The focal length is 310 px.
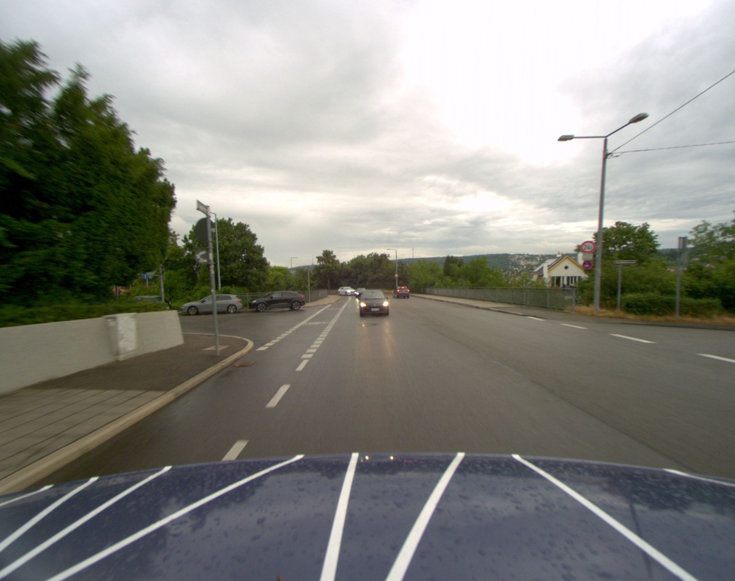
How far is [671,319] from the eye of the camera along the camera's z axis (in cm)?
1433

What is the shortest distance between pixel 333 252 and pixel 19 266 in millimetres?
71782

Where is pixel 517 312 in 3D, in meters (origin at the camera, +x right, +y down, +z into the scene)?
(8.17, 1.25, 17.44)

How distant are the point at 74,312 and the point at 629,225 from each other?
4514 centimetres

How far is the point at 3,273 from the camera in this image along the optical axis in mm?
5038

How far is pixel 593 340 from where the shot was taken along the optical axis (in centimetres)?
957

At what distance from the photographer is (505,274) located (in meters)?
45.9

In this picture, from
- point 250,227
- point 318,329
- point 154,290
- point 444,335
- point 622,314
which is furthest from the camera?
point 250,227

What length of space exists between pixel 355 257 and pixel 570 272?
45862 mm

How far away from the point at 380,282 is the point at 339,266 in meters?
12.1

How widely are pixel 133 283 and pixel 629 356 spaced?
1266 centimetres

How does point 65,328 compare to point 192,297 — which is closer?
point 65,328

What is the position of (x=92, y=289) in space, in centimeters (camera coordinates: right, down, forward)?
(-706, -2, 773)

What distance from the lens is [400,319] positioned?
636 inches

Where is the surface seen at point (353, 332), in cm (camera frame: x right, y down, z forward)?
(-59, 167, 1236)

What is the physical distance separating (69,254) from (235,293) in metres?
22.0

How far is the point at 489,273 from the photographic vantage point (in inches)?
1801

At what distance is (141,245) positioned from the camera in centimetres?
789

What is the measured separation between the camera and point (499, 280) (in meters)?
46.2

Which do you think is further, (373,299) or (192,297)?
(192,297)

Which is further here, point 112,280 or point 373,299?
point 373,299

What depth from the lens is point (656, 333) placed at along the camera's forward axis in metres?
11.5

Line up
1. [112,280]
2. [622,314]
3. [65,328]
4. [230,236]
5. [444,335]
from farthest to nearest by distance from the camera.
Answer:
[230,236], [622,314], [444,335], [112,280], [65,328]
